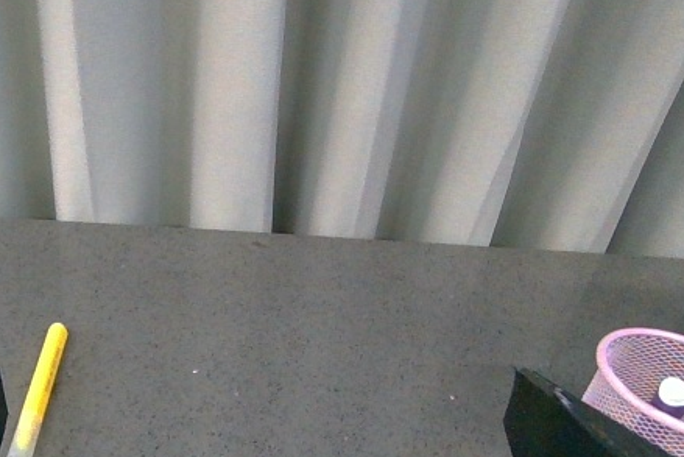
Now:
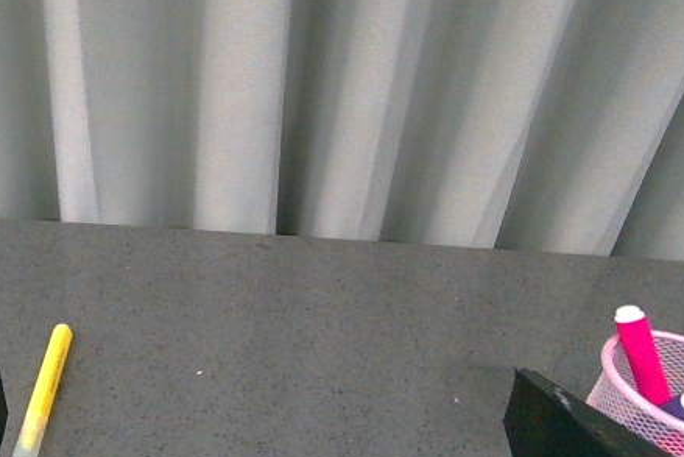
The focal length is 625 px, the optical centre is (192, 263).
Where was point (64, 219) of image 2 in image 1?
[60, 217]
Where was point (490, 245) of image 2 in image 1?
[485, 243]
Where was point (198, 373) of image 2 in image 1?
[194, 372]
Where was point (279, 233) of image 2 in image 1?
[275, 231]
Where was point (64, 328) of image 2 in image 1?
[59, 327]
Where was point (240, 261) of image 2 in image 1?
[236, 259]
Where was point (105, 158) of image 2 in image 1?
[100, 157]
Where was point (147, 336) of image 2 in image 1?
[142, 335]
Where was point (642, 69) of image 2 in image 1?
[637, 66]
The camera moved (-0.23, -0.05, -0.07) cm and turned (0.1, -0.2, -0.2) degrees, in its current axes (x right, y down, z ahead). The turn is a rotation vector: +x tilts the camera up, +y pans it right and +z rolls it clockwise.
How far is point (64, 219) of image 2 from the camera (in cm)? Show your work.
Match in image 1: (60, 217)
Lens distortion: small
Corrected for the turn = (60, 217) rotated by (-0.1, 0.2, 0.2) degrees = (62, 218)
Parallax in x = 62 − 64 = -2 px, too small to triangulate
Depth ≈ 68.4 cm
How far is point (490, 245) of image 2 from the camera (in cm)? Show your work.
Match in image 1: (485, 243)
Lens distortion: small
Corrected for the turn = (485, 243) rotated by (-0.1, 0.2, 0.2) degrees = (488, 245)
Parallax in x = 488 − 490 = -2 px, too small to triangulate
Depth ≈ 68.0 cm
